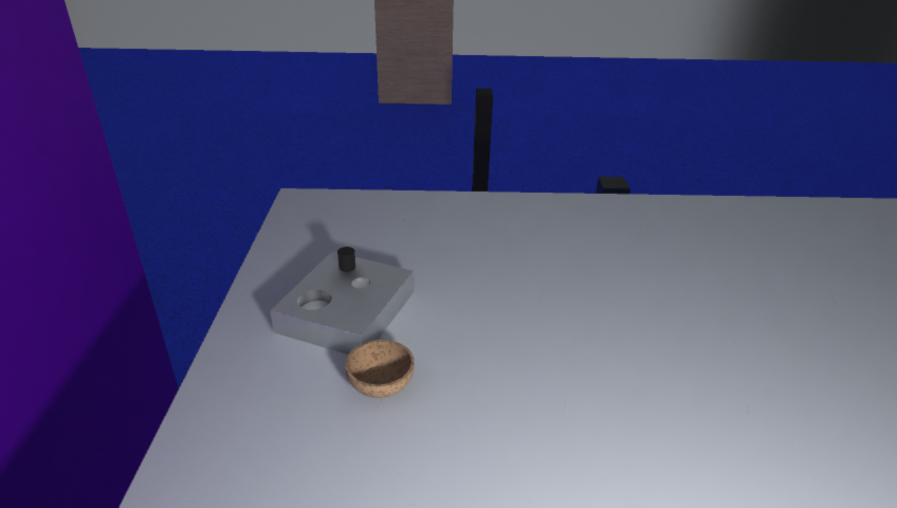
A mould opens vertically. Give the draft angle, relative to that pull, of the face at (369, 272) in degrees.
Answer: 89°.
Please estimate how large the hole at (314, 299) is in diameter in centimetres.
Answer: 4 cm.
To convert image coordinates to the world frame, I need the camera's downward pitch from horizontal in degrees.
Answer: 32°.
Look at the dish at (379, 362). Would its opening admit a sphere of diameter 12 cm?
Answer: No.
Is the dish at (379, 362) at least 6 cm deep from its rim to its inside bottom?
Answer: No.
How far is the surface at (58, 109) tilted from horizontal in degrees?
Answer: 90°.
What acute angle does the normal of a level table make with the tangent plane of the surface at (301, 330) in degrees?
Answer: 0°.
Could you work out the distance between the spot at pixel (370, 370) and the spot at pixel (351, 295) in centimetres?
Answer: 11 cm.
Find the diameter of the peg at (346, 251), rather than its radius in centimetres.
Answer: 2 cm.
